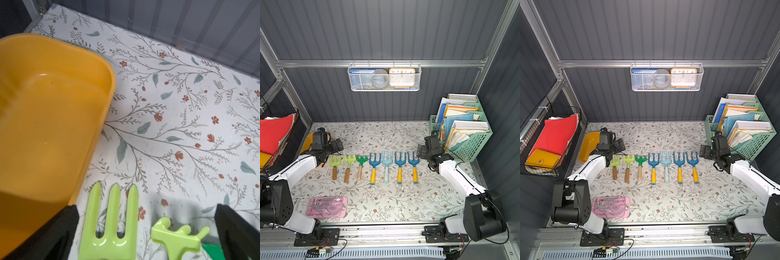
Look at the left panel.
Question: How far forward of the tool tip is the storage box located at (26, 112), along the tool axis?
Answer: approximately 15.3 centimetres

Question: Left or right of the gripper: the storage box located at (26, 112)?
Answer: left

